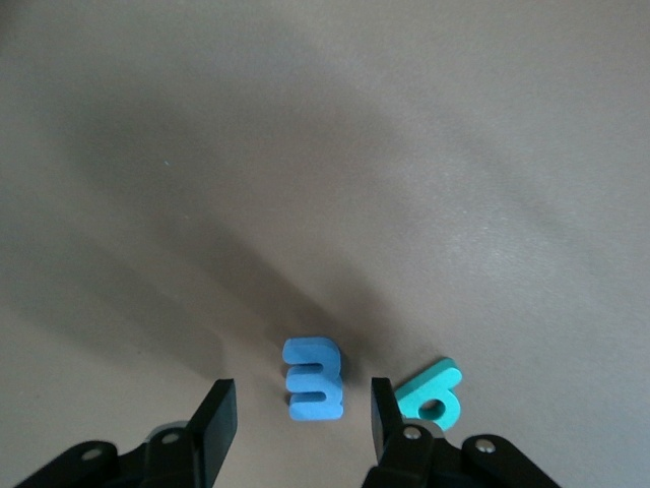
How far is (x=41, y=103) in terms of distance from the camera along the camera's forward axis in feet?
0.493

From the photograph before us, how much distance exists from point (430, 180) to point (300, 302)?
72 millimetres

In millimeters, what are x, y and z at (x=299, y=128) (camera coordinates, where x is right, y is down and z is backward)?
(-11, -45, -149)

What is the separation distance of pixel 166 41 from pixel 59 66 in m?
0.042

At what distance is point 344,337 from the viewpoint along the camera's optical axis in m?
0.170

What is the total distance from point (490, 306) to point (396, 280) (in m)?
0.041

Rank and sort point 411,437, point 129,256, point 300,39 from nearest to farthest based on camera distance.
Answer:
point 411,437, point 300,39, point 129,256

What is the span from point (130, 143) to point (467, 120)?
0.425ft

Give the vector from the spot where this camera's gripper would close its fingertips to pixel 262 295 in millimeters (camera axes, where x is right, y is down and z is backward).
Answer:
(-17, -42, -2)

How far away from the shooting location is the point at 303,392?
0.581 ft

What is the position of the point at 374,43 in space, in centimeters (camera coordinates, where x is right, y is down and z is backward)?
(1.7, -7.4, -14.1)

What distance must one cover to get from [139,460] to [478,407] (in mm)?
138

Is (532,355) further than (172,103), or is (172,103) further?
(532,355)

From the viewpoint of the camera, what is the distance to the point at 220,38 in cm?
14.2

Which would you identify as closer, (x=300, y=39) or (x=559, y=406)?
(x=300, y=39)

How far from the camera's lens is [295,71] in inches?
5.68

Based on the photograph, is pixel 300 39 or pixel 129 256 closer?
pixel 300 39

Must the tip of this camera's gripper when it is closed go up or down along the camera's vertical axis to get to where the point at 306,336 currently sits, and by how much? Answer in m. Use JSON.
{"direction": "up", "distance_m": 0.024}

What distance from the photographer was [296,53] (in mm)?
143

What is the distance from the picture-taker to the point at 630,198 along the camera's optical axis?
15.1 cm

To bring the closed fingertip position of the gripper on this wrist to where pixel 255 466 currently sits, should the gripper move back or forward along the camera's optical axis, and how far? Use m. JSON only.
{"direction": "forward", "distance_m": 0.024}

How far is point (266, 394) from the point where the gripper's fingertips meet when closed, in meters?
0.023

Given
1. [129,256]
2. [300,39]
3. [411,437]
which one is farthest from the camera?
[129,256]

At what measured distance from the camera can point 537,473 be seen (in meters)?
0.094

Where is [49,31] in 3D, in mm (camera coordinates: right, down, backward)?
(-103, -80, -144)

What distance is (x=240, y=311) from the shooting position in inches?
6.63

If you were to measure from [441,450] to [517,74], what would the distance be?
0.130m
